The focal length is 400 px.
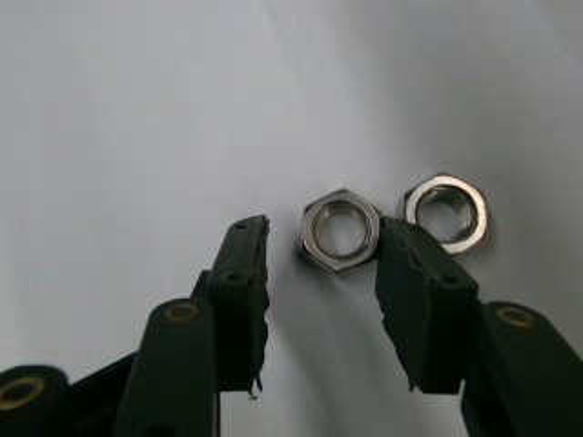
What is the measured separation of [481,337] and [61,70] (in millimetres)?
149

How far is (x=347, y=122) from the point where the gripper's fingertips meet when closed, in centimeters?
4.0

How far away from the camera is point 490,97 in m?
0.117

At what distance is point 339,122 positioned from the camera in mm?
120

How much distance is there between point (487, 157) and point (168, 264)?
0.098 metres

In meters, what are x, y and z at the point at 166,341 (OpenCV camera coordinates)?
(-0.019, 0.019, 0.060)

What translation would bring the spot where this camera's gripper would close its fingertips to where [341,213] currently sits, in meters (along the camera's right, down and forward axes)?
(0.008, -0.010, 0.001)

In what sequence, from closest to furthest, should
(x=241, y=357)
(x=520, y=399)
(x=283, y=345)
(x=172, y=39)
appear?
1. (x=520, y=399)
2. (x=241, y=357)
3. (x=283, y=345)
4. (x=172, y=39)

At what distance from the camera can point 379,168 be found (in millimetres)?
116

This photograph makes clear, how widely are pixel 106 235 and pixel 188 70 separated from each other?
6.0 cm

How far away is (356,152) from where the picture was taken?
11.8 cm

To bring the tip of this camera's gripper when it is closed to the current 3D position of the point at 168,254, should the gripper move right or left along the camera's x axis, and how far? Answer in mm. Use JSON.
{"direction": "left", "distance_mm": 43}

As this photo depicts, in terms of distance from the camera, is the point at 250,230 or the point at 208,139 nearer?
the point at 250,230

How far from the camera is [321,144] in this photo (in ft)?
0.392

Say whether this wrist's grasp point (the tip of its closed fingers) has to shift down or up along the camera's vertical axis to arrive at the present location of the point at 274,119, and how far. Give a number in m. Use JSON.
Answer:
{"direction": "up", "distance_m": 0.039}

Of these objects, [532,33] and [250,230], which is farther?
[532,33]

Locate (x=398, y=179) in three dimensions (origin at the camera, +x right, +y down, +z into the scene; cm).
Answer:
(3.1, -1.1, 11.5)

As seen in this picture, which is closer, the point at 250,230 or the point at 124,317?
the point at 250,230

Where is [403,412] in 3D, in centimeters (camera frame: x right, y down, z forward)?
(2.9, 5.0, 10.3)

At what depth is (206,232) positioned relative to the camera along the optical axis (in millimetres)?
118

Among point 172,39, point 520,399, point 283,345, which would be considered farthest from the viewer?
point 172,39

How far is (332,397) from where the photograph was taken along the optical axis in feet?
0.345

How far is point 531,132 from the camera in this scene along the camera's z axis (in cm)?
11.4

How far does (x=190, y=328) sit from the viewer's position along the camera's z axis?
6.3cm

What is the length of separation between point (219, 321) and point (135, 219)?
0.064 m

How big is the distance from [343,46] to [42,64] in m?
0.104

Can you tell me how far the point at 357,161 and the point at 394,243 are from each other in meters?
0.040
